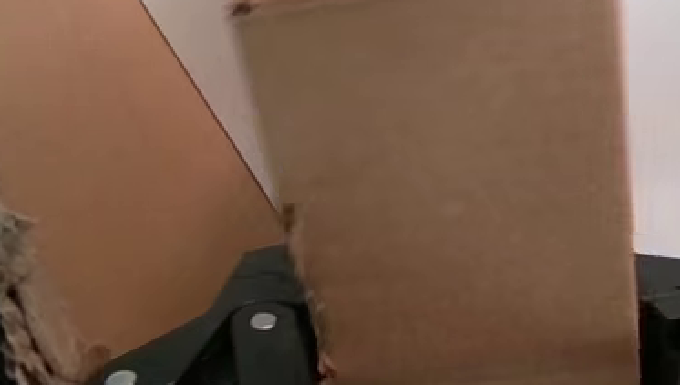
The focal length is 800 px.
The small box near x=440, y=166 lies at roughly 11.4 centimeters from the camera.
From the viewpoint of this photo, the spot at x=471, y=239 is 11.9 centimeters away.
distance from the small box near x=440, y=166 to the spot at x=471, y=239 is roughly 1.3 centimeters
As the crow flies, the spot at x=460, y=331 to the spot at x=389, y=345 is 1.2 centimeters.
